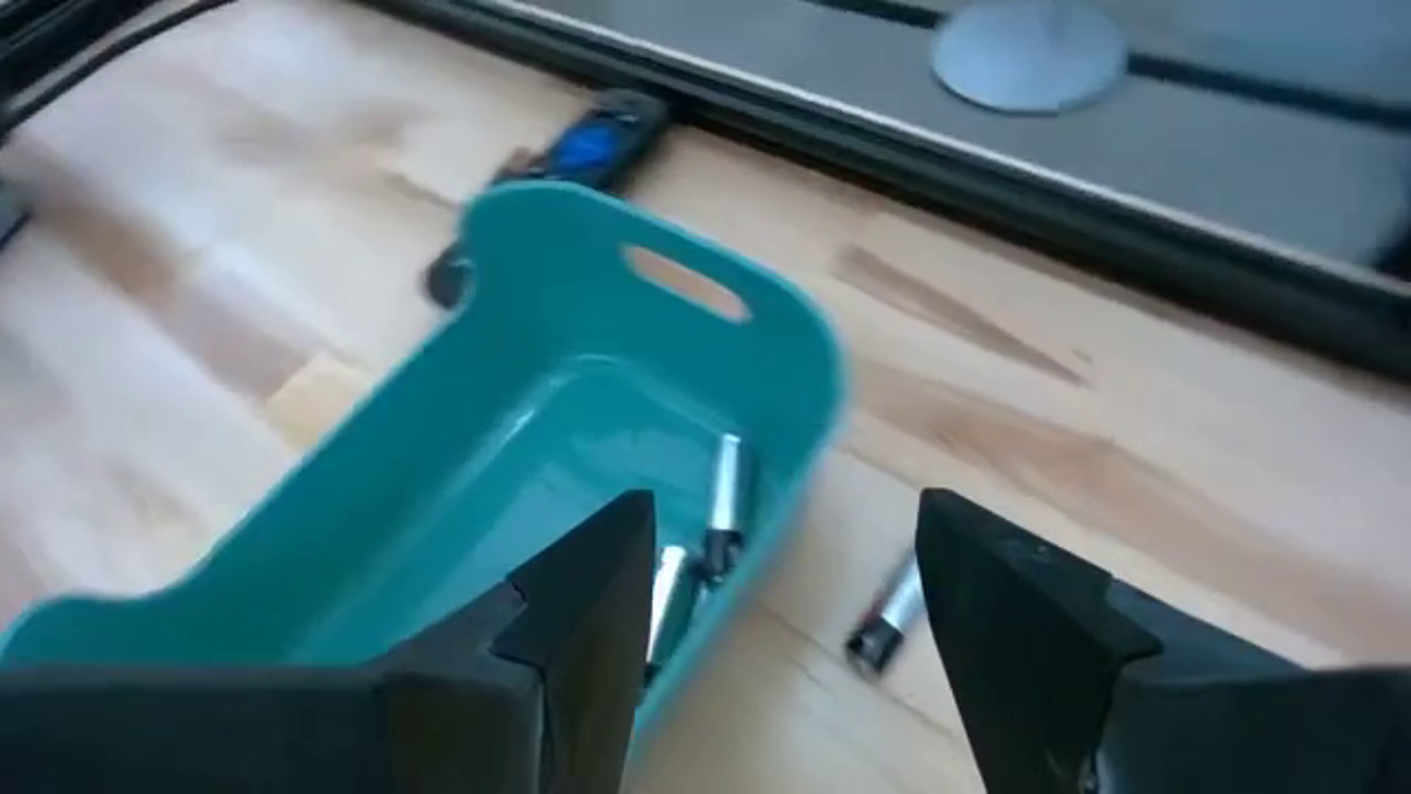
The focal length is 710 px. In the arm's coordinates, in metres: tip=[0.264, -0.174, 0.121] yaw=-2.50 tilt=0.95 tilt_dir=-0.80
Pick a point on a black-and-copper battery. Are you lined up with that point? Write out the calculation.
Black-and-copper battery: pixel (898, 605)
Spot straight below the gripper: (825, 691)
Gap right in the picture ≈ 0.024 m
Gap up in the picture ≈ 0.023 m
Picture right, in the arm's axes = (cos(yaw), sin(yaw)) = (cos(-2.50), sin(-2.50)) = (-0.801, -0.598)
Picture up, in the arm's axes = (-sin(yaw), cos(yaw)) = (0.598, -0.801)
Move = gap right × picture right + gap up × picture up = 0.024 × (-0.801, -0.598) + 0.023 × (0.598, -0.801) = (-0.005, -0.033) m
Target = tip + move = (0.264, -0.174) + (-0.005, -0.033) = (0.259, -0.207) m
Length of the move = √((-0.005)² + (-0.033)²) = 0.033 m
Lined up (within 0.02 m)? 0.033 ≥ 0.02, so no
